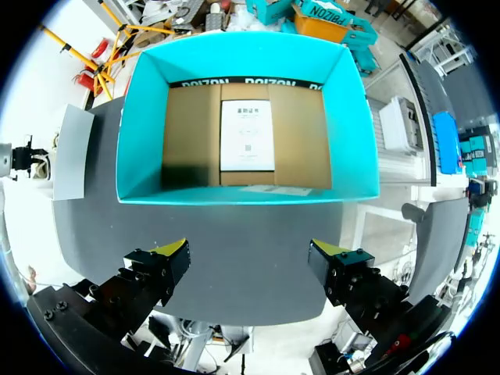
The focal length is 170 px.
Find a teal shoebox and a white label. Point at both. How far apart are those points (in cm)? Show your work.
Teal shoebox: at (141, 126), depth ≈ 24.8 cm
White label: at (246, 137), depth ≈ 34.7 cm
Difference across the image ≈ 19.6 cm
Depth difference = 34.7 - 24.8 = 9.9 cm
Straight-line distance = √(difference across the image² + depth difference²) = √(19.6² + 9.9²) = 22.0 cm
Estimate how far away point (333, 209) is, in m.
0.35
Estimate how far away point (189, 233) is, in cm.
34.9
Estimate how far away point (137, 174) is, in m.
0.25
